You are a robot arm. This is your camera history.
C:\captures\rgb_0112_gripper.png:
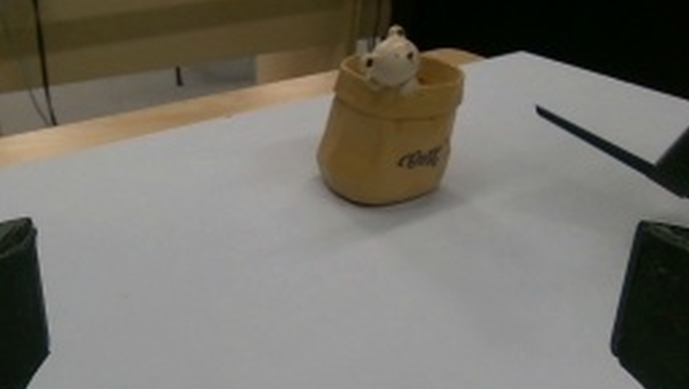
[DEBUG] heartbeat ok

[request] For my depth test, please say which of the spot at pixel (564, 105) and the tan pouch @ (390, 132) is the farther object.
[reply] the spot at pixel (564, 105)
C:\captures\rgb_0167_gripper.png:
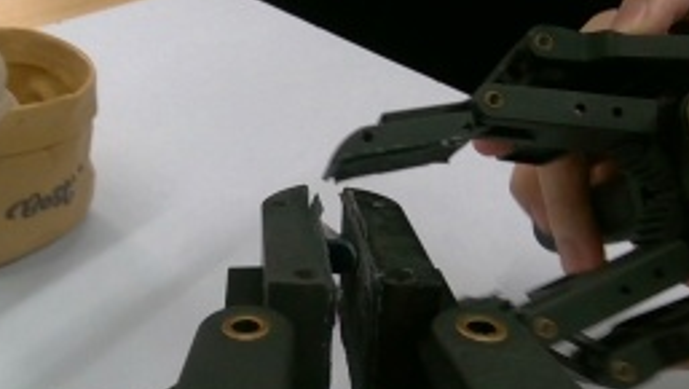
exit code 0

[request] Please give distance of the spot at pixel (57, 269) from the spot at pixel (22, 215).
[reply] 33 mm
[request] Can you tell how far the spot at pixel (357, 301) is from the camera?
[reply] 93 mm
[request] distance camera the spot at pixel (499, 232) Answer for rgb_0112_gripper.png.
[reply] 362 mm
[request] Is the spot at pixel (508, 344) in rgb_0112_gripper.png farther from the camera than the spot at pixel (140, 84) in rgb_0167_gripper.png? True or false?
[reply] false
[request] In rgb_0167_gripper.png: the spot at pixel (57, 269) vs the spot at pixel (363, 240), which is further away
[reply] the spot at pixel (57, 269)
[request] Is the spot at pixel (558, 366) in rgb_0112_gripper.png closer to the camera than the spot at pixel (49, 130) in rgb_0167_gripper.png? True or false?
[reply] false
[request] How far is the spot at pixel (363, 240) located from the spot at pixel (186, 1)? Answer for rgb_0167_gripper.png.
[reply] 487 mm
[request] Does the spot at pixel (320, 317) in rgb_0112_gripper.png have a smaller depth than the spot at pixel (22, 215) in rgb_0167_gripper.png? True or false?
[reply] false
